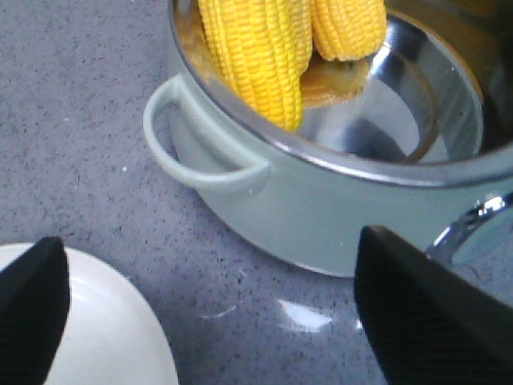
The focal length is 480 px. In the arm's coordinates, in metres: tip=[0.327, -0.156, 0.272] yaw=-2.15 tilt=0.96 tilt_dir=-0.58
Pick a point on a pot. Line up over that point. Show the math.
Pot: pixel (301, 211)
Spot straight below the gripper: (203, 378)
Gap right in the picture ≈ 0.047 m
Gap up in the picture ≈ 0.064 m
Picture right, in the arm's axes = (cos(yaw), sin(yaw)) = (cos(-2.15), sin(-2.15)) = (-0.547, -0.837)
Picture up, in the arm's axes = (-sin(yaw), cos(yaw)) = (0.837, -0.547)
Move = gap right × picture right + gap up × picture up = 0.047 × (-0.547, -0.837) + 0.064 × (0.837, -0.547) = (0.028, -0.074) m
New position = tip + move = (0.327, -0.156) + (0.028, -0.074) = (0.355, -0.230) m
Distance to move = √(0.028² + (-0.074)²) = 0.079 m
Lined up before the move (within 0.02 m)? 0.079 ≥ 0.02, so no
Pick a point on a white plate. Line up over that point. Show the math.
White plate: pixel (121, 349)
Spot straight below the gripper: (203, 378)
Gap right in the picture ≈ -0.048 m
Gap up in the picture ≈ 0.014 m
Picture right, in the arm's axes = (cos(yaw), sin(yaw)) = (cos(-2.15), sin(-2.15)) = (-0.547, -0.837)
Picture up, in the arm's axes = (-sin(yaw), cos(yaw)) = (0.837, -0.547)
Move = gap right × picture right + gap up × picture up = -0.048 × (-0.547, -0.837) + 0.014 × (0.837, -0.547) = (0.038, 0.033) m
New position = tip + move = (0.327, -0.156) + (0.038, 0.033) = (0.365, -0.123) m
Distance to move = √(0.038² + 0.033²) = 0.050 m
Lined up before the move (within 0.02 m)? 0.050 ≥ 0.02, so no
